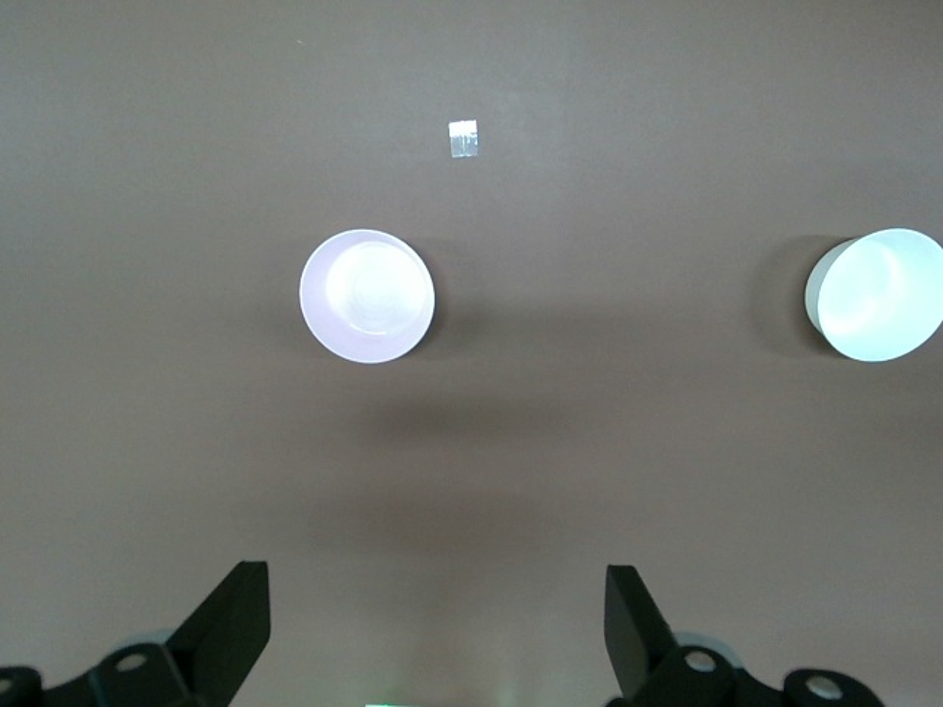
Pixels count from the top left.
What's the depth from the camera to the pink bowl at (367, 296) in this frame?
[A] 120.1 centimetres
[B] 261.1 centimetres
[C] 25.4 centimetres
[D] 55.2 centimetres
D
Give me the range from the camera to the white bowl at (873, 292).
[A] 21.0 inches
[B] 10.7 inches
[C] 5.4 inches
A
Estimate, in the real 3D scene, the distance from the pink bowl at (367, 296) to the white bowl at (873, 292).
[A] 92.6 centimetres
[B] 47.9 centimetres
B
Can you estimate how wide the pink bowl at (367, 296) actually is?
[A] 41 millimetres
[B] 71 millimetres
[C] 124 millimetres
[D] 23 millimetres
C
